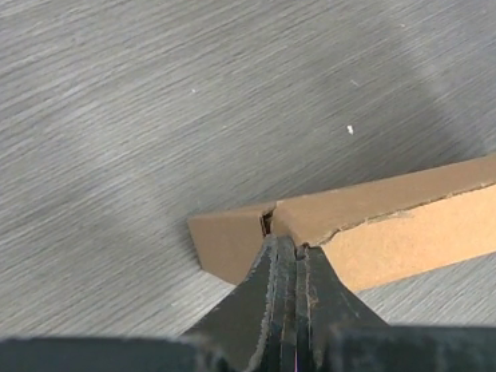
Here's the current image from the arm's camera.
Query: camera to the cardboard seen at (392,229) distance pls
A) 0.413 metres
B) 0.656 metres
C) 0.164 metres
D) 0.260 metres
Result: C
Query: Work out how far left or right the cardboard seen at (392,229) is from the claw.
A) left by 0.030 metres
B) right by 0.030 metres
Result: B
